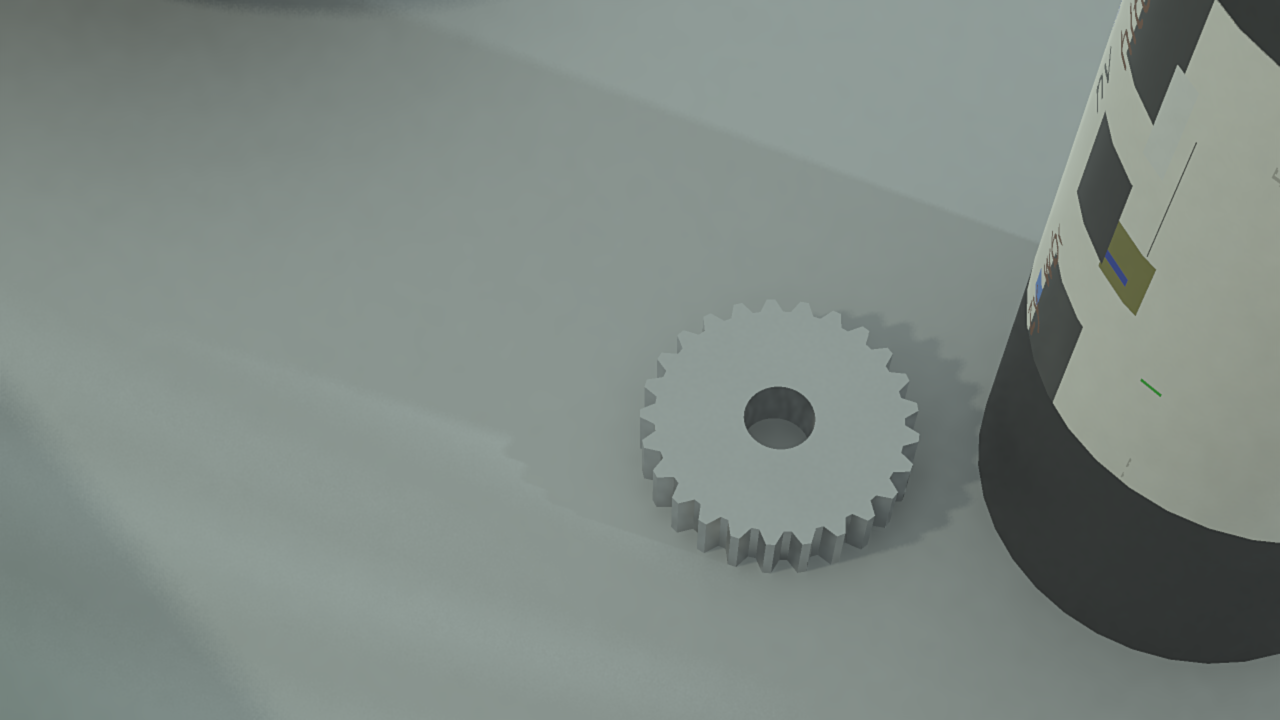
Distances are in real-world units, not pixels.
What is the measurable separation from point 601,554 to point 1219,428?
0.09 m

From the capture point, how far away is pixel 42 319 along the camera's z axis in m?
0.28

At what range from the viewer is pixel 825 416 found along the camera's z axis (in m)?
0.26

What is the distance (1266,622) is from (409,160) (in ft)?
0.49

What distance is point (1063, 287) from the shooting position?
0.709ft

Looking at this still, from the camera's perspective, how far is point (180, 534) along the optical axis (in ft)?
0.86

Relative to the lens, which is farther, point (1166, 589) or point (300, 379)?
point (300, 379)

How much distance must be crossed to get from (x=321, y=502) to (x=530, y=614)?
0.117 ft

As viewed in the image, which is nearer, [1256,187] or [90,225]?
[1256,187]

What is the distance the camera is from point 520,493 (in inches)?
10.50

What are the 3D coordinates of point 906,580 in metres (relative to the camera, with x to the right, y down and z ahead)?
(0.038, 0.031, 0.260)

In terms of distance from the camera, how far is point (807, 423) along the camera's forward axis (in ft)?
0.88

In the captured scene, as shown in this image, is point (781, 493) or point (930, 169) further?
point (930, 169)

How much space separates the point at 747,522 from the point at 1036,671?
1.77 inches

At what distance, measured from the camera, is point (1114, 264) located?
0.20 meters

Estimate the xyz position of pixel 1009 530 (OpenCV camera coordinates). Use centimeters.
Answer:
(5.2, 2.4, 25.9)

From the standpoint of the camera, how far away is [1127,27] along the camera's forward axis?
0.19 meters
